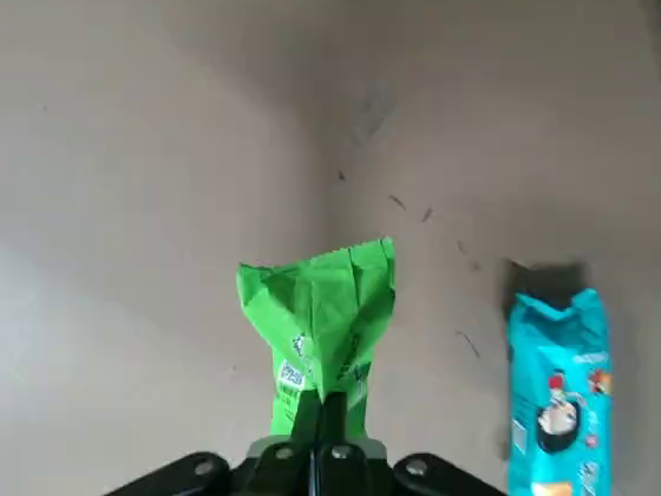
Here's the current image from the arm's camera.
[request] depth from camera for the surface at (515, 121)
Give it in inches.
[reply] 10.5 inches
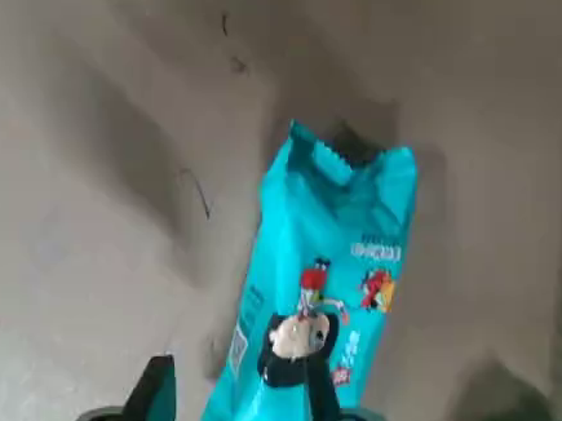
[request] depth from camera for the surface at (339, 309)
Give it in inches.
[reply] 6.6 inches
